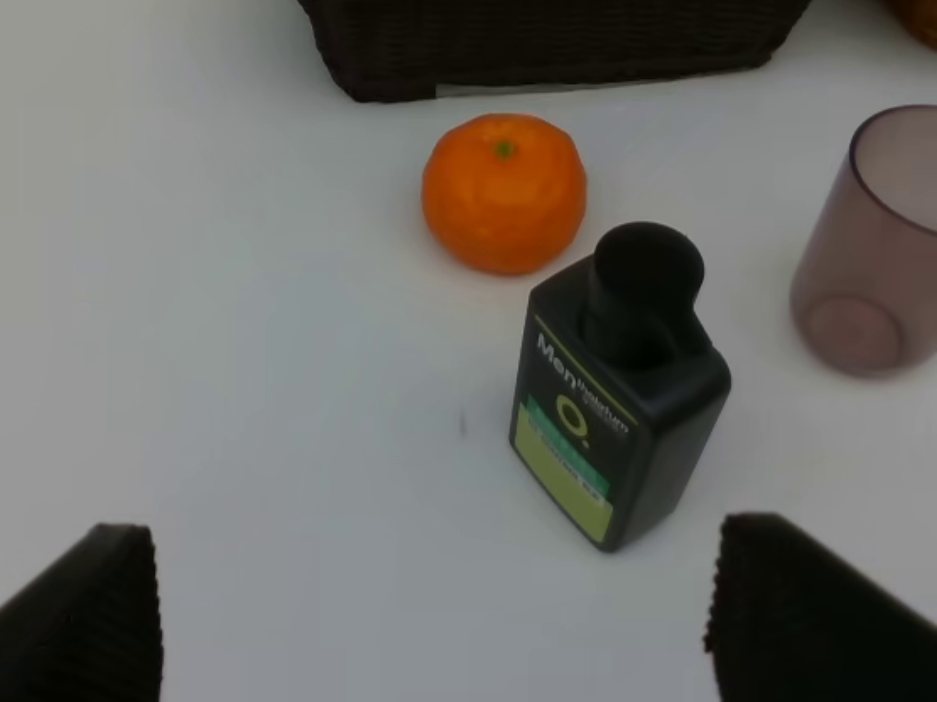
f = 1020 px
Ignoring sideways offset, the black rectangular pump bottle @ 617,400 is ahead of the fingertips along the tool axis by 179 mm.
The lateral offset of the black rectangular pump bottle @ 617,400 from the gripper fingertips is 63 mm right.
